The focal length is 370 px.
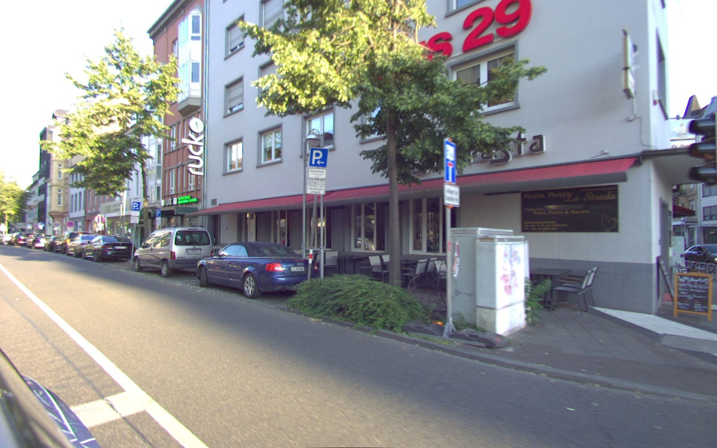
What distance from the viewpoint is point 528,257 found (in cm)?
641

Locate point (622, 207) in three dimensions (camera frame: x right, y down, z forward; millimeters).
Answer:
(5636, -322, 7791)

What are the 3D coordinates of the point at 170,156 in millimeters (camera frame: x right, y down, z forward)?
(-12275, -4291, 25065)

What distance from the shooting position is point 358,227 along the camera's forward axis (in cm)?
1385

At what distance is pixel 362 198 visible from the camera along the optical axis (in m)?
10.2

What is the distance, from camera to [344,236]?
1337 centimetres

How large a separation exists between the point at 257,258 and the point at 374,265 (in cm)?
345

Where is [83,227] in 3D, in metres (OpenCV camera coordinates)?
(-30.65, 0.51, 42.43)

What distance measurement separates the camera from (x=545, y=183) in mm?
7061

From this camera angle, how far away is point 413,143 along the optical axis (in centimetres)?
714

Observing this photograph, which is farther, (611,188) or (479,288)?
(479,288)

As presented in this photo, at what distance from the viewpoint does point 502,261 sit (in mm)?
5621

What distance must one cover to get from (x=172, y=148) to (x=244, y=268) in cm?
1932

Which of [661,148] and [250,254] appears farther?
[250,254]

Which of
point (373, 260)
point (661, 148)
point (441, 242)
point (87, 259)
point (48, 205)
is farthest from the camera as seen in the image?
point (48, 205)

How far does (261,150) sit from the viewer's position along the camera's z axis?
17717 mm

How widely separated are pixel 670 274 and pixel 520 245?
14.2ft

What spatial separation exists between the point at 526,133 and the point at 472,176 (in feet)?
5.27

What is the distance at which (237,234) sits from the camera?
734 inches

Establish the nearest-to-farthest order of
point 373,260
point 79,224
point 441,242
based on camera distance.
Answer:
point 441,242, point 373,260, point 79,224

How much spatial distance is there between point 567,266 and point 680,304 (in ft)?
8.38

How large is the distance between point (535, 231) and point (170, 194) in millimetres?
23509

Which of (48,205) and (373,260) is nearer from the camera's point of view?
(373,260)
